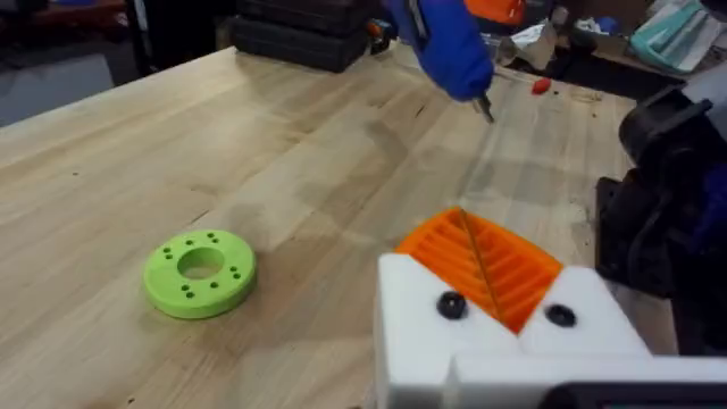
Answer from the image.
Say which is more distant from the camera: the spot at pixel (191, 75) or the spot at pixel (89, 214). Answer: The spot at pixel (191, 75)
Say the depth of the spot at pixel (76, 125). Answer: Roughly 21.3 inches
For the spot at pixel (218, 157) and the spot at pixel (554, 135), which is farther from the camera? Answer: The spot at pixel (554, 135)
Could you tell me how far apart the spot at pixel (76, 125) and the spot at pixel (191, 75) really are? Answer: Roughly 8.7 inches
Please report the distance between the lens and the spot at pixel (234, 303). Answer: Roughly 13.3 inches
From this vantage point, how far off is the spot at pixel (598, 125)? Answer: Roughly 28.3 inches
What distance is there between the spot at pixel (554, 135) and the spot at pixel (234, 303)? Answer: Roughly 22.2 inches
